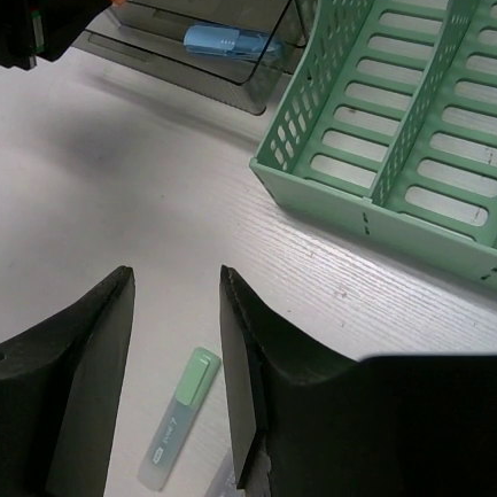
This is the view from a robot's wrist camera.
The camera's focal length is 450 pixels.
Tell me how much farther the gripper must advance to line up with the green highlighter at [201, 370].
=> roughly 2.3 in
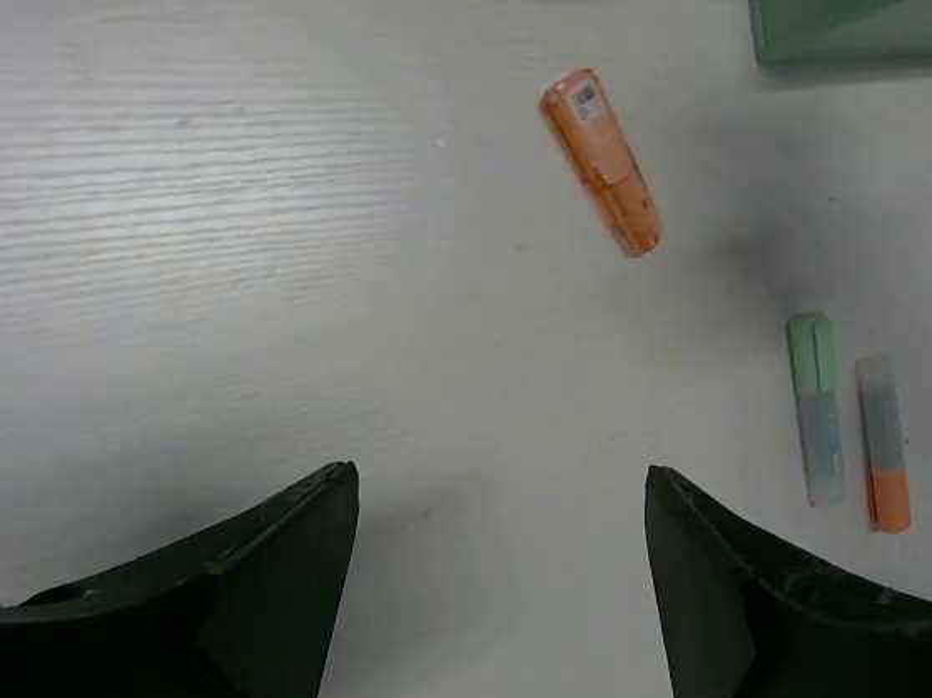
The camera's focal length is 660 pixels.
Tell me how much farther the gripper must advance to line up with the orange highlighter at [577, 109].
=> roughly 7.5 in
